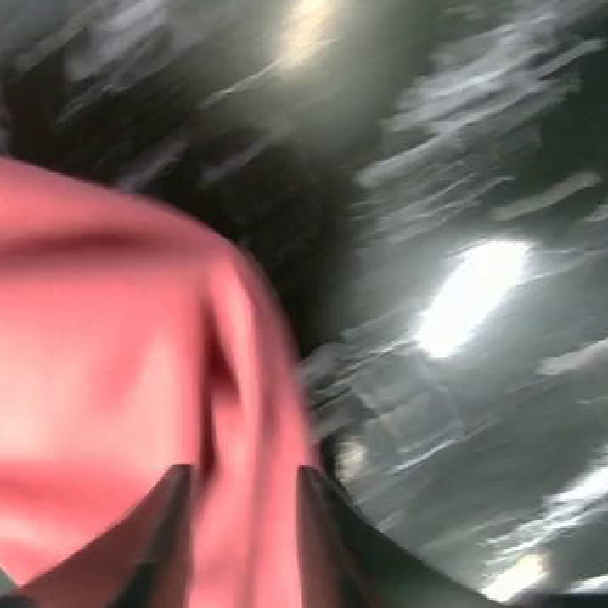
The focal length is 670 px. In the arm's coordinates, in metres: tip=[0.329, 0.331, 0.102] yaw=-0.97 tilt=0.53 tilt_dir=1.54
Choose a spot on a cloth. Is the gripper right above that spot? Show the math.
Cloth: pixel (12, 337)
Where the gripper would land: (359, 321)
Gap right in the image ≈ -0.080 m
Gap up in the image ≈ 0.010 m, ignoring height (the point only appears below the landing spot because of the viewpoint)
Image right, in the arm's axes = (cos(yaw), sin(yaw)) = (cos(-0.97), sin(-0.97)) = (0.565, -0.825)
Image up, in the arm's axes = (-sin(yaw), cos(yaw)) = (0.825, 0.565)
Move = gap right × image right + gap up × image up = -0.080 × (0.565, -0.825) + 0.010 × (0.825, 0.565) = (-0.037, 0.072) m
New position = tip + move = (0.329, 0.331) + (-0.037, 0.072) = (0.292, 0.403) m
Length of the move = √((-0.037)² + 0.072²) = 0.081 m
Lined up (within 0.02 m)? 0.081 ≥ 0.02, so no
